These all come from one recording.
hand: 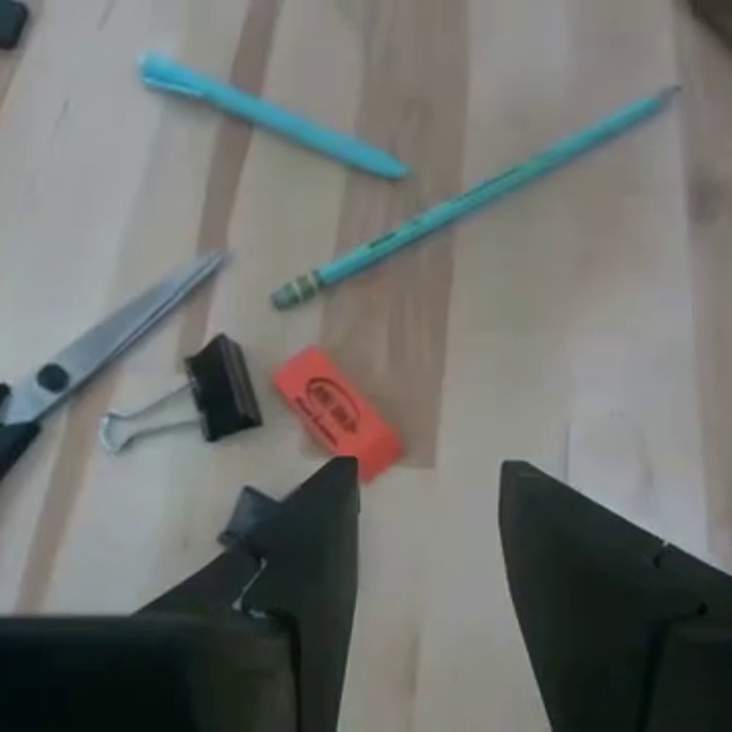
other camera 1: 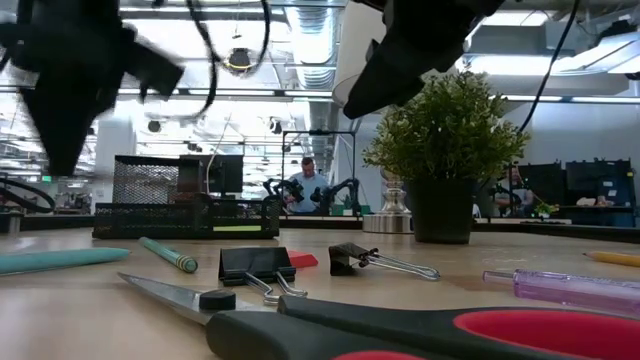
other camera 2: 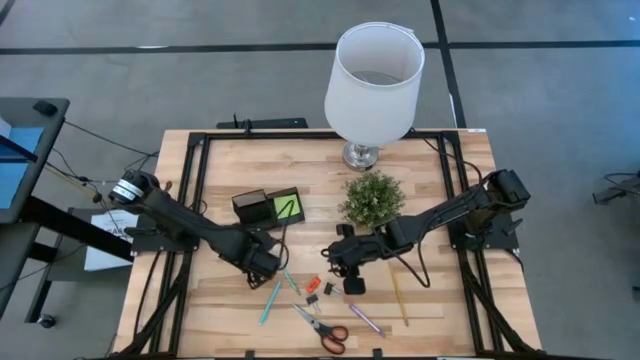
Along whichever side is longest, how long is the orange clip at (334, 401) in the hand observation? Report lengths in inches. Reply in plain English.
Looks like 2.0 inches.
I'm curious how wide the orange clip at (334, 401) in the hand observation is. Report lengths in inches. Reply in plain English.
It measures about 0.8 inches.
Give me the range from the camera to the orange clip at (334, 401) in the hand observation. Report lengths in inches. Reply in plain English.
About 8.9 inches from the camera.
